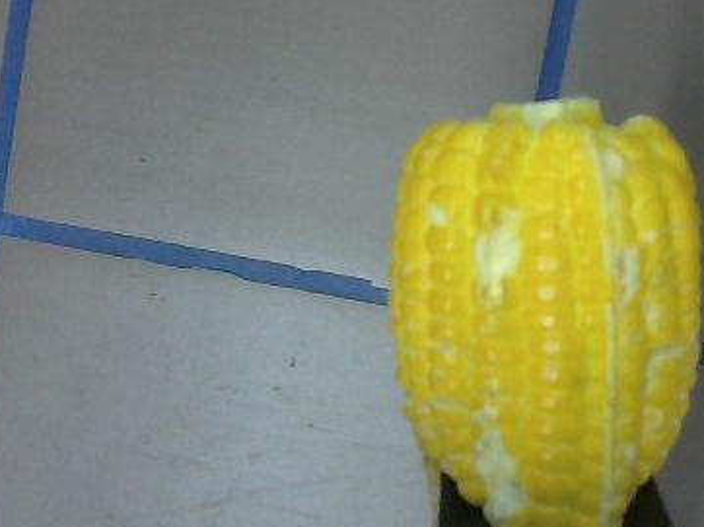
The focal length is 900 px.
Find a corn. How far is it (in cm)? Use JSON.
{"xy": [549, 271], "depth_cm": 13.6}
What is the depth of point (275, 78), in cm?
40.1
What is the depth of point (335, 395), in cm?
40.5
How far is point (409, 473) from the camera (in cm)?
40.5
